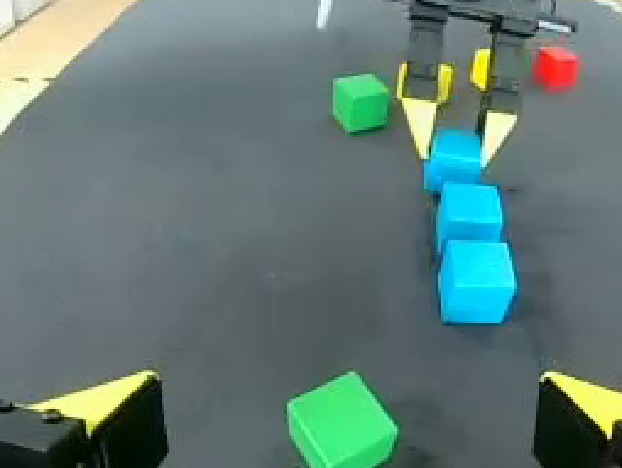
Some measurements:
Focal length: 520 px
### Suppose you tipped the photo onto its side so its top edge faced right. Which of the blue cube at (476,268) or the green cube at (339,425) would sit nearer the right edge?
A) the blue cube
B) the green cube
A

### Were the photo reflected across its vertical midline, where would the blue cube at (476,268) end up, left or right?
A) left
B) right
A

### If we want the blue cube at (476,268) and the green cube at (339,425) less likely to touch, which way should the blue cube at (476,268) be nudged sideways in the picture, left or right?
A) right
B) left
A

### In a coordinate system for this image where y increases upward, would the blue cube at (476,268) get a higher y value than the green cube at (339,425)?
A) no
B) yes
B

